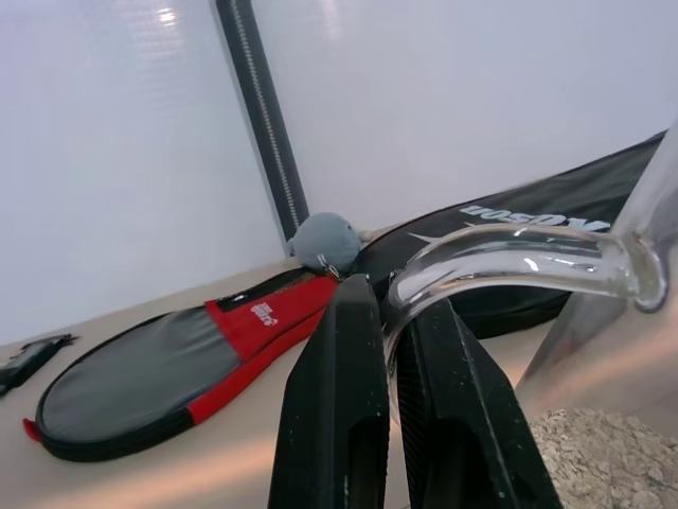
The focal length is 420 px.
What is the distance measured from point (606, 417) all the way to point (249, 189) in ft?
2.210

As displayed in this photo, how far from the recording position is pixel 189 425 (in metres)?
0.294

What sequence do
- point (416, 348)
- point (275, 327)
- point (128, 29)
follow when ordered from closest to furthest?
1. point (416, 348)
2. point (275, 327)
3. point (128, 29)

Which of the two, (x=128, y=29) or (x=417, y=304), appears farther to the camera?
(x=128, y=29)

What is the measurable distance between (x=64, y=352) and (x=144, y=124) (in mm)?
380

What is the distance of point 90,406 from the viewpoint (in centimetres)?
31.9

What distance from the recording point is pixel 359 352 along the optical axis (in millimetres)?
65

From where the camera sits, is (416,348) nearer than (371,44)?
Yes

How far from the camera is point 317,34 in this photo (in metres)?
0.682

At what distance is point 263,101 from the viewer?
0.694m

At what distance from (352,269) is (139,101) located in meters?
0.478

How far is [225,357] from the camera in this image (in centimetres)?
34.2

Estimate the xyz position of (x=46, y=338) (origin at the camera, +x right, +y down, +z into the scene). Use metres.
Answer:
(-0.347, 0.098, 0.487)

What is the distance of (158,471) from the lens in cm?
26.7

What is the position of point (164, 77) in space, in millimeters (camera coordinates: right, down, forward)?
(-279, -284, 660)

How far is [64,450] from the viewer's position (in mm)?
285

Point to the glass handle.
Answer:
(509,258)

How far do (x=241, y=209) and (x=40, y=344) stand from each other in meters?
0.369
